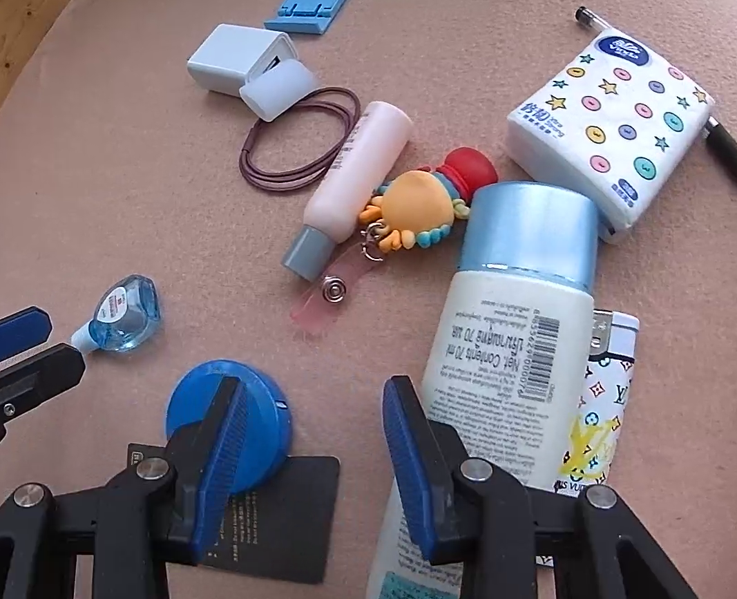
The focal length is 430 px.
- What depth would a depth sensor at the camera report for pixel column 64, row 73?
A: 273mm B: 442mm C: 169mm
- A
- What depth would a depth sensor at the camera report for pixel column 488, row 200?
A: 125mm B: 246mm C: 483mm
- A
- What depth would a depth sensor at the camera report for pixel column 559, row 95?
A: 261mm B: 121mm
- B
- What depth would a depth sensor at the camera report for pixel column 205, row 433?
A: 146mm B: 89mm
- B
- What depth would a depth sensor at the camera report for pixel column 219, row 103?
A: 375mm B: 197mm C: 104mm D: 55mm
- B
- What depth would a depth sensor at the camera report for pixel column 369, row 288?
A: 152mm B: 242mm
- A
- Depth estimate for pixel column 452, row 307, please.
A: 193mm B: 120mm
- B
